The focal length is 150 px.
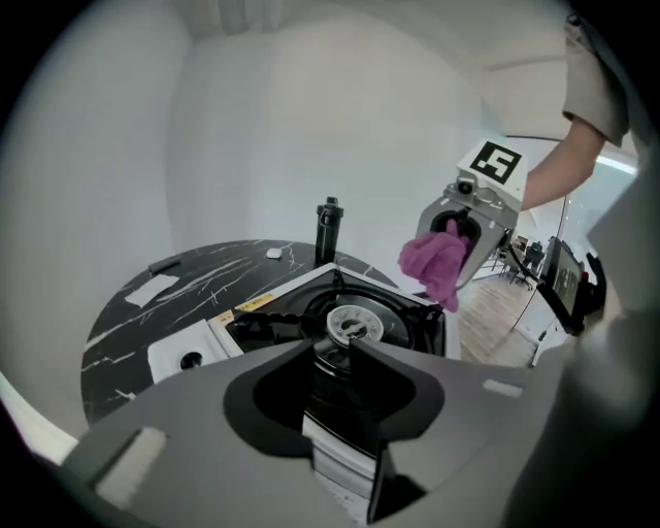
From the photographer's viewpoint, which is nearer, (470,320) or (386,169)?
(386,169)

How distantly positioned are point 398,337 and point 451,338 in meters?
0.074

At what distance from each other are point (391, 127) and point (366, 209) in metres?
0.581

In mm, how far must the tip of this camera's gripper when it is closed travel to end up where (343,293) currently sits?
124

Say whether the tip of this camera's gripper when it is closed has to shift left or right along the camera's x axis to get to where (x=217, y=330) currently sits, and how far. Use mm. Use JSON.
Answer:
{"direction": "left", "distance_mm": 129}

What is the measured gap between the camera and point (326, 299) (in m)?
0.214

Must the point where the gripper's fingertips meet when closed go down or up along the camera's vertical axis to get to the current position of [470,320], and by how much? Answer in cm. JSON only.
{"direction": "down", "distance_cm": 61.7}

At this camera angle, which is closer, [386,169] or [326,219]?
[326,219]

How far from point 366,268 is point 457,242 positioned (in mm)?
399

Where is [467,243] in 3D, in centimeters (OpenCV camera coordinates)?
(16.2, -2.3, 14.7)

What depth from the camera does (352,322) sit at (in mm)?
189

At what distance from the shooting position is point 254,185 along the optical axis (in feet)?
2.421

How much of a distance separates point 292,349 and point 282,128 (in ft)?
3.169

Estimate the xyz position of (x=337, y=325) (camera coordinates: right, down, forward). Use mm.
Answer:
(10, 75, 179)

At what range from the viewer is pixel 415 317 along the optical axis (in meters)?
0.192

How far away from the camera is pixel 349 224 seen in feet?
3.301

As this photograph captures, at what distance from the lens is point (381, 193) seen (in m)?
0.969

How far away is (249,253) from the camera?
53.9 centimetres

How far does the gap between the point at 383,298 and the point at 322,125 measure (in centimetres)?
93.8

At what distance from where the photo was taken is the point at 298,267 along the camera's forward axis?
0.482m

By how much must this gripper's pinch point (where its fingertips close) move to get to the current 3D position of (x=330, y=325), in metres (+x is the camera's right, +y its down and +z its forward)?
(-0.007, 0.018, 0.060)

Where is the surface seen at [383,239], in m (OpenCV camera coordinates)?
(0.408, -0.180, 1.147)

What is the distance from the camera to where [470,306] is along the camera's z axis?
63.99 inches

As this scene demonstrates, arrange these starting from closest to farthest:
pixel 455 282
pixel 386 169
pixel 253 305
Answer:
pixel 455 282 < pixel 253 305 < pixel 386 169

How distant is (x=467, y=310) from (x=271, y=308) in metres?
2.335

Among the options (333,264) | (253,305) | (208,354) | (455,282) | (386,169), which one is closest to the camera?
(208,354)
